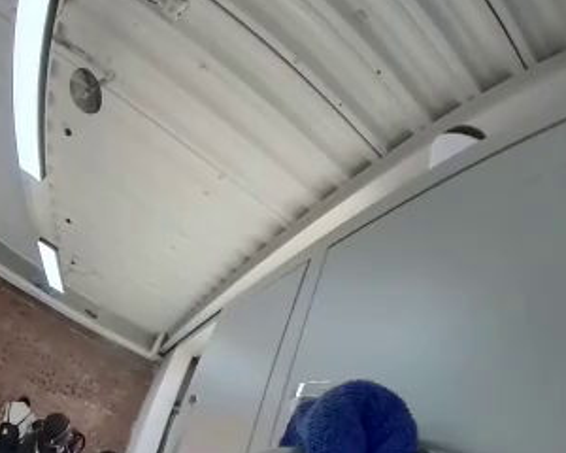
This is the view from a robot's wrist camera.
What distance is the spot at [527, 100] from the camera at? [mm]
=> Approximately 767 millimeters.
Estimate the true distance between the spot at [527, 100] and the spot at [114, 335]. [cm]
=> Looks like 510.6 centimeters.
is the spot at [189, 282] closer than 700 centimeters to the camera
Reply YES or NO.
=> YES
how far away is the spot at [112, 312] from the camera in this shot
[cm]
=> Its depth is about 414.0 centimeters.
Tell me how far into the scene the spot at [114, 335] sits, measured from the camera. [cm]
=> Approximately 404.6 centimeters.
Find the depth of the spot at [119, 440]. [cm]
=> Roughly 353.8 centimeters from the viewpoint.
